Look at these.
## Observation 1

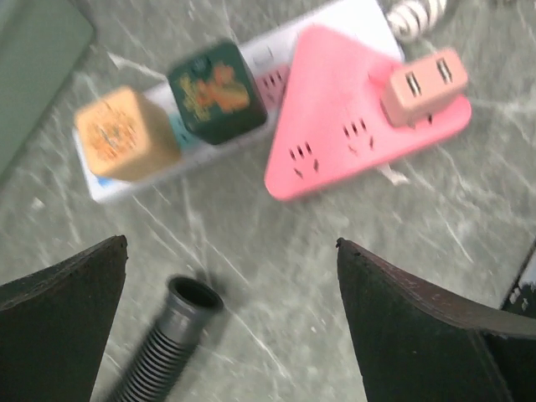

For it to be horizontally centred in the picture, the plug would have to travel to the left.
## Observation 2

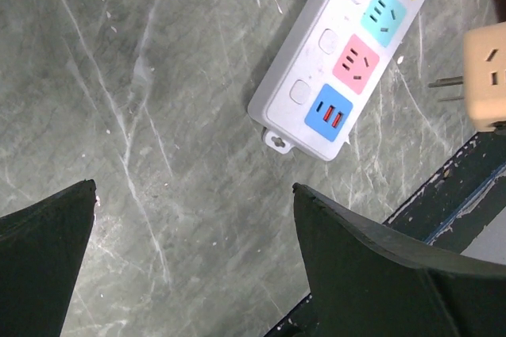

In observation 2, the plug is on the right.
